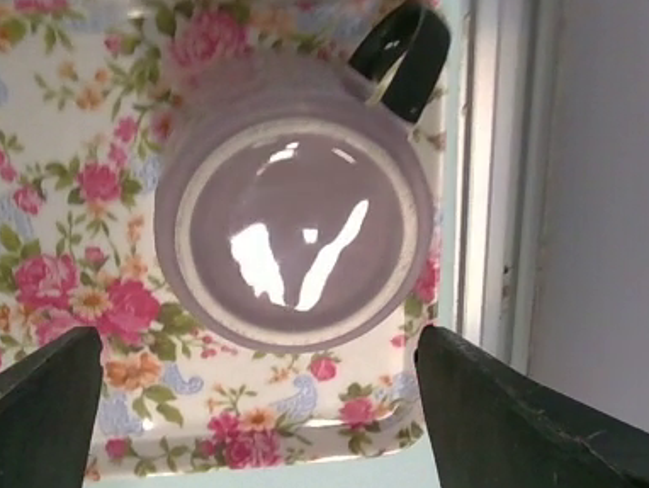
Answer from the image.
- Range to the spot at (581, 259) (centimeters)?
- 28.9 centimeters.
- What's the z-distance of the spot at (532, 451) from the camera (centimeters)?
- 8.9 centimeters.
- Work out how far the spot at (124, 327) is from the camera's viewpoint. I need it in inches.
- 11.4 inches.
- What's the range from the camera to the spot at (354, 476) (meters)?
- 0.341 meters.
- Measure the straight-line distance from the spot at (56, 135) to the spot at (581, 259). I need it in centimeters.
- 22.1 centimeters.
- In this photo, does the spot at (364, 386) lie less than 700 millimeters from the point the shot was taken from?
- Yes.
